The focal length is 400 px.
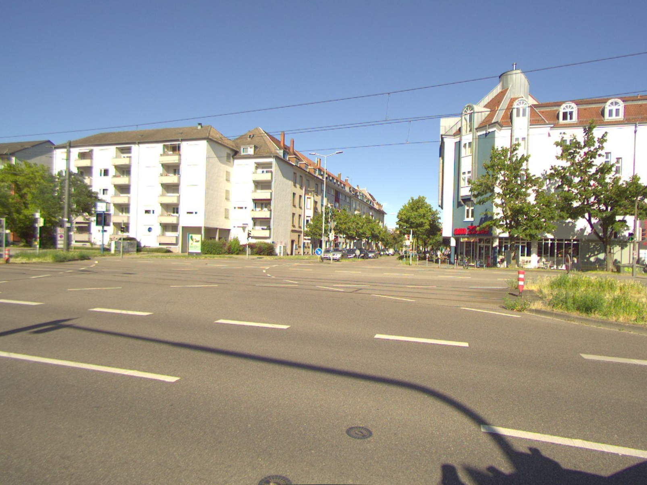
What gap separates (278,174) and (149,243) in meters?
20.5

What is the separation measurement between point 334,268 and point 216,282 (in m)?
9.92

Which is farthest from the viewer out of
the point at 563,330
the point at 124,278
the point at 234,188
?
the point at 234,188

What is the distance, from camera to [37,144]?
6741cm

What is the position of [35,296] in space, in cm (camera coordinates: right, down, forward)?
(-682, 124, 946)

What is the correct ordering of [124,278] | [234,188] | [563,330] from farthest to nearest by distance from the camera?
[234,188]
[124,278]
[563,330]

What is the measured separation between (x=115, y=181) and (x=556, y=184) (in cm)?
5614

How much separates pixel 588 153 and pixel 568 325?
33.1 meters

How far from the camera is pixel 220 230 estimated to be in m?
60.1

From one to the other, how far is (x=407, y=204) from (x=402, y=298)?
168 feet

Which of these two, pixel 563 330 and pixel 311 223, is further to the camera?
pixel 311 223

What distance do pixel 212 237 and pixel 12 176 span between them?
31.7 m

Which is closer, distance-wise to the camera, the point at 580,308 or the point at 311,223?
the point at 580,308

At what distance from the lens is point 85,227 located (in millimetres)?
60720

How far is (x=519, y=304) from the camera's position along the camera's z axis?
9433mm

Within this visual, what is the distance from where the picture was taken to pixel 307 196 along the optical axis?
233 ft

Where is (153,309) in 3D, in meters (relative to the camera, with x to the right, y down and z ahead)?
(-3.47, 1.32, 8.13)

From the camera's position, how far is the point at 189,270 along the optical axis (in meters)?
18.3

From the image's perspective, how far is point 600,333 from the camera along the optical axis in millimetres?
6934

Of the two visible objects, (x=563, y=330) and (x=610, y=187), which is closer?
(x=563, y=330)

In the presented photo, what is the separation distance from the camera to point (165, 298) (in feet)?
31.3

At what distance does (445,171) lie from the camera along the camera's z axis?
44.5 metres

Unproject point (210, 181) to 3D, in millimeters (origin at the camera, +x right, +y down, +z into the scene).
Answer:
(-15483, -8052, 54872)
